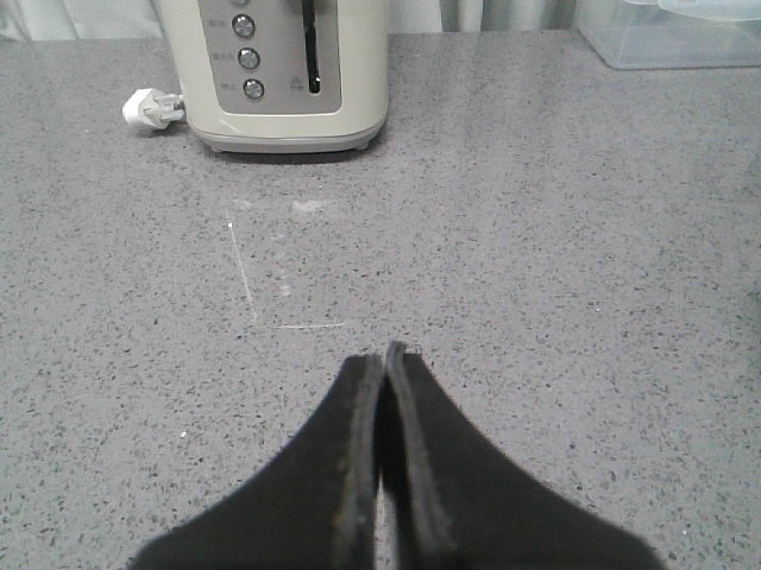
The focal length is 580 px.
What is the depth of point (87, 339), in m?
0.314
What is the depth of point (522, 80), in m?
0.546
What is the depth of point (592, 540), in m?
0.062
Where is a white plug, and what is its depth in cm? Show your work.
Location: (148, 109)
Edges: (153, 88), (153, 130)
Apparent span = 130 - 88 = 42 px
True span ≈ 3.2 cm
Distance from the camera = focal length * true span / apparent span = 580 * 3.2 / 42 = 44.2 cm
